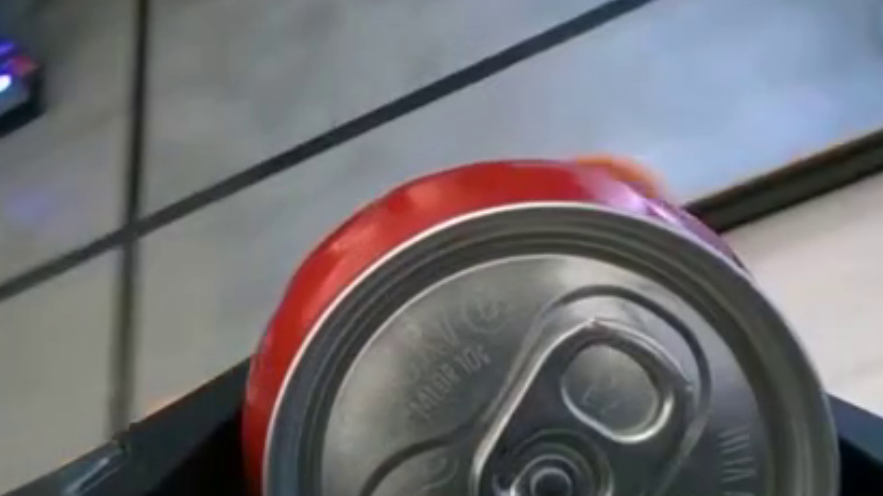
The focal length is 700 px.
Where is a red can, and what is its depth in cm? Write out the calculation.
Pixel: (545, 436)
Endpoints: (244, 402), (825, 402)
Apparent size = 825 - 244 = 581 px
Physical size ≈ 6.3 cm
Distance = focal length * physical size / apparent size = 700 * 6.3 / 581 = 7.6 cm
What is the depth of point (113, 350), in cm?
177.4
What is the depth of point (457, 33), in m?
2.068
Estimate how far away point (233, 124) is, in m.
2.184
